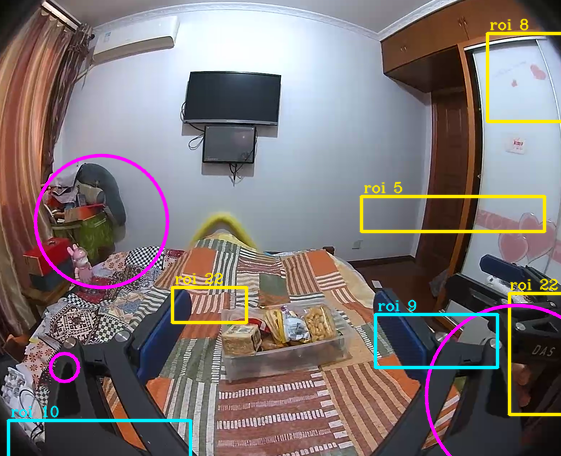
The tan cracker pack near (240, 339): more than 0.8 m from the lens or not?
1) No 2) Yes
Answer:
1) No
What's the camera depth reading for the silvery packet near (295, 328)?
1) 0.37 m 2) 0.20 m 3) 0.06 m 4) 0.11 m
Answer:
1) 0.37 m
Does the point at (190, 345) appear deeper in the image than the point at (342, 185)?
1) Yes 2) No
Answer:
2) No
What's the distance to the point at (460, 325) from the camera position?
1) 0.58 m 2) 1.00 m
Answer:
2) 1.00 m
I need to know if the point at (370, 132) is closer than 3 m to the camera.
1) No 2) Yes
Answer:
2) Yes
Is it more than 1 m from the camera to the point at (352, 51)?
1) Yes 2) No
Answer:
1) Yes
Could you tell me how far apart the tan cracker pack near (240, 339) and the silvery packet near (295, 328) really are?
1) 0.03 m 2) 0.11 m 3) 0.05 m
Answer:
2) 0.11 m
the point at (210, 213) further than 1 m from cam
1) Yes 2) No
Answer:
1) Yes
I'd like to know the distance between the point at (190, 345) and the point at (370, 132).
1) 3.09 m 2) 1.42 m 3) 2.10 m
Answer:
3) 2.10 m
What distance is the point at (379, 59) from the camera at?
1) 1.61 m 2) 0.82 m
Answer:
1) 1.61 m
